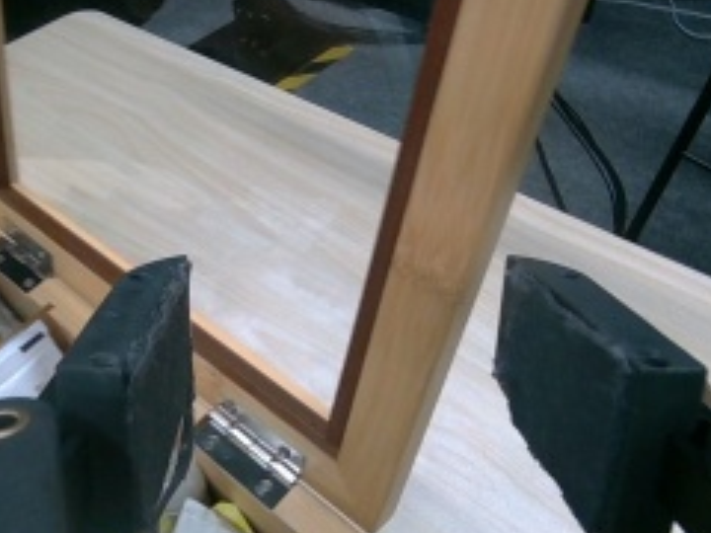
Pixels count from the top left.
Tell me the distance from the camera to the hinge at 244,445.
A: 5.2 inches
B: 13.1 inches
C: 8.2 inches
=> C
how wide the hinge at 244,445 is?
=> 0.7 inches
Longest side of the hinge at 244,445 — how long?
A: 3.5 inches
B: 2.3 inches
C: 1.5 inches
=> C
